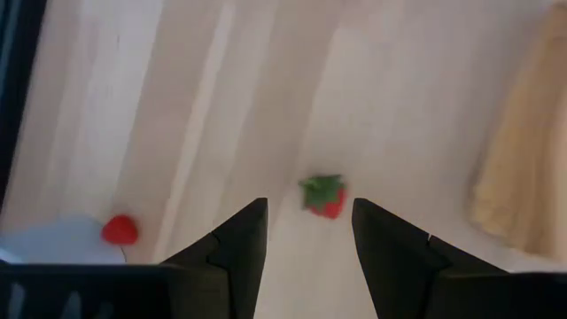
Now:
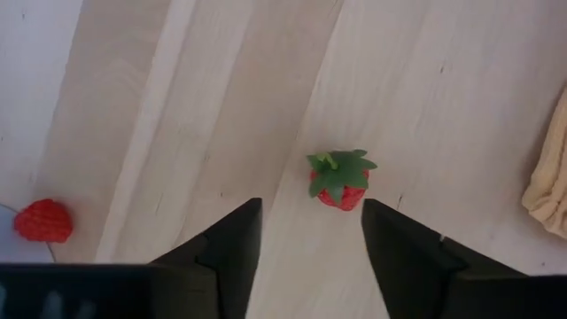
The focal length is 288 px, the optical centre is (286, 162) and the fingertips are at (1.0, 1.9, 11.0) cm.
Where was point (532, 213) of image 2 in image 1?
[474, 218]
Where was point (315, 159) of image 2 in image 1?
[306, 182]
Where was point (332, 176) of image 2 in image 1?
[319, 194]
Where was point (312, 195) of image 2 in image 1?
[306, 208]
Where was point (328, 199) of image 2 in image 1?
[317, 211]
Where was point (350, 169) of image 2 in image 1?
[330, 190]
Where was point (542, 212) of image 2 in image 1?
[481, 216]
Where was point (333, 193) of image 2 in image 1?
[321, 207]
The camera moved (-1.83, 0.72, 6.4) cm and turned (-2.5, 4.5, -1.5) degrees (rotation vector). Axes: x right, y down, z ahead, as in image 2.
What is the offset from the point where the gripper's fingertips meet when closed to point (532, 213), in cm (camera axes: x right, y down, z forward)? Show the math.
Same point in image 1: (474, 218)
Lens distortion: small
Without the rotation = (474, 218) rotated by (2.5, -4.5, 1.5) degrees = (441, 207)
Disparity in x = 441 − 532 = -91 px
Pixels from centre = 441 − 286 = 155 px
Depth = (focal length × move right − pixels from centre × move ahead) ÷ disparity = (288 × (-1.83) − 155 × 6.4) ÷ (-91) = (-527.04 − 992) ÷ (-91) = -1519.04 ÷ (-91) = 16.7 cm
Right of the camera ≈ 14.5 cm
Down from the camera ≈ 3.0 cm
From the fingertips = (right, down, depth) − fingertips = (14.5, 3.0, 16.7) − (1.0, 1.9, 11.0) = (13.5, 1.1, 5.7) cm
Between the fingers? no
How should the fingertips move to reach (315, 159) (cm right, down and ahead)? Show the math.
Same point in image 1: (306, 182)
Lens distortion: small
Without the rotation = (306, 182) rotated by (2.5, -4.5, 1.5) degrees = (283, 170)
Disparity in x = 283 − 315 = -32 px
Pixels from centre = 283 − 286 = -3 px
Depth = (focal length × move right − pixels from centre × move ahead) ÷ disparity = (288 × (-1.83) − (-3) × 6.4) ÷ (-32) = (-527.04 − (-19.2)) ÷ (-32) = -507.84 ÷ (-32) = 15.9 cm
Right of the camera = (x − centre x) × depth ÷ focal length = (315 − 286) × 15.9 ÷ 288 = 1.6 cm
Down from the camera = (y − centre y) × depth ÷ focal length = (159 − 162) × 15.9 ÷ 288 = -0.2 cm
From the fingertips = (right, down, depth) − fingertips = (1.6, -0.2, 15.9) − (1.0, 1.9, 11.0) = (0.6, -2.1, 4.9) cm
Between the fingers? no
